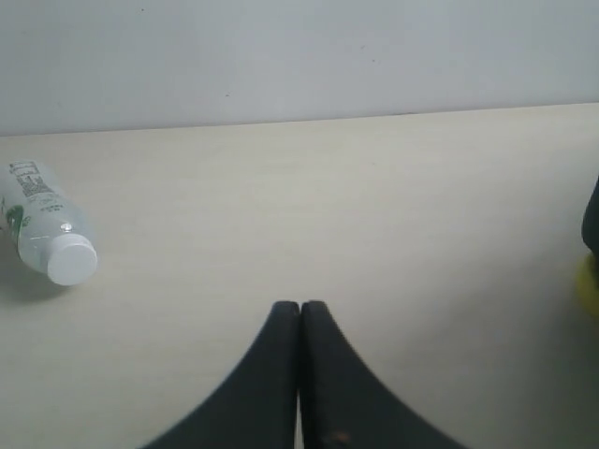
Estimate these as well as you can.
> The point at column 503, row 434 or the point at column 494, row 156, which one's closer?
point at column 503, row 434
> Depth to the point at column 352, row 362, please. (in metres) Digits only.
0.086
> What depth would a depth sensor at the camera report for the point at column 216, row 21 in metres? Digits only.
0.609
> What distance separates the point at column 446, row 96 from the camera in metres? Digits only.
0.670
> Please tell me whether the point at column 475, row 360 or the point at column 395, row 273 is farther from the camera.
point at column 395, row 273
> What is the true 3D distance from the point at column 352, row 362 to the point at column 494, row 156 in metres? Digits only.
0.528
